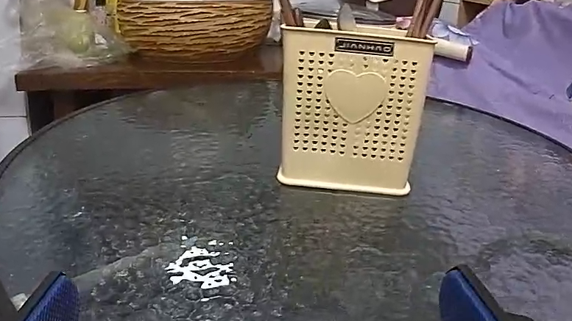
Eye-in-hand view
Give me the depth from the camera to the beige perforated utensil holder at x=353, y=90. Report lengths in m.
0.401m
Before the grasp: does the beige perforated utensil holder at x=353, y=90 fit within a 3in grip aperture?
no
